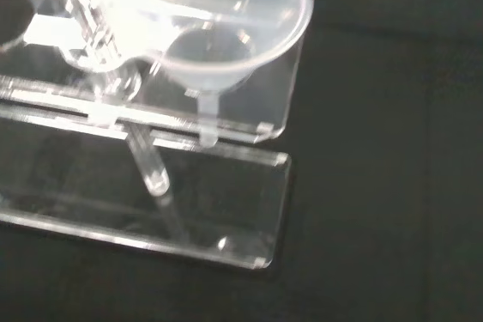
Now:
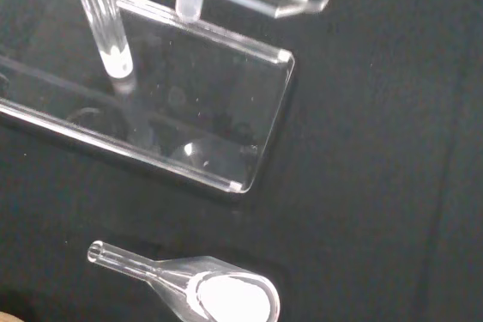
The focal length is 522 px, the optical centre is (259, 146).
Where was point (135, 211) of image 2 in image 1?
[183, 297]
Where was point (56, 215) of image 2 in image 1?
[123, 309]
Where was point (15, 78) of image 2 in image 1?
[81, 207]
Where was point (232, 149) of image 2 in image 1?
[252, 236]
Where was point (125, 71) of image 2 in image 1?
[164, 189]
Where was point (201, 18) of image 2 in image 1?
[215, 140]
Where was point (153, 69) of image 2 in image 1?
[183, 183]
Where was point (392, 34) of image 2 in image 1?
[364, 128]
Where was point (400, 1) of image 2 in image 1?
[366, 102]
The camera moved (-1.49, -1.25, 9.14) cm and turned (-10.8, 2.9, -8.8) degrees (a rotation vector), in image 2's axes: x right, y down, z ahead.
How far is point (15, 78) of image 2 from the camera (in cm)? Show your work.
Match in image 1: (81, 207)
Lens distortion: small
Corrected for the turn = (81, 207) rotated by (10.8, -2.9, 8.8) degrees = (51, 78)
Parallax in x = 51 - 15 = 36 px
Pixels from centre = 51 - 259 = -208 px
Depth = (focal length * move right - pixels from centre * move ahead) / parallax = (522 * (-1.49) - (-208) * 9.14) / 36 = (-777.78 - (-1901.12)) / 36 = 1123.34 / 36 = 31.2 cm
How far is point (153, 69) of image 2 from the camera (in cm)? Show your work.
Match in image 1: (183, 183)
Lens distortion: small
Corrected for the turn = (183, 183) rotated by (10.8, -2.9, 8.8) degrees = (158, 70)
Parallax in x = 158 - 153 = 5 px, too small to triangulate
Estimated depth ≈ 33.0 cm
